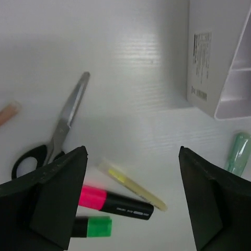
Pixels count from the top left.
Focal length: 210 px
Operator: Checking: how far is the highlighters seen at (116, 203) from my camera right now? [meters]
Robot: Roughly 0.26 m
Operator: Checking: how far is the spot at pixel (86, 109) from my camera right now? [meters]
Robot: Roughly 0.24 m
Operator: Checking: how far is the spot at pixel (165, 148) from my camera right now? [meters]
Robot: Roughly 0.26 m
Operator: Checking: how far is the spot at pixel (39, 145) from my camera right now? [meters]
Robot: Roughly 0.24 m
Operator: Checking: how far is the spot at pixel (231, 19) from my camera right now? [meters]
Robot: Roughly 0.14 m
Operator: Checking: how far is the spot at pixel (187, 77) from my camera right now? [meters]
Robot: Roughly 0.23 m
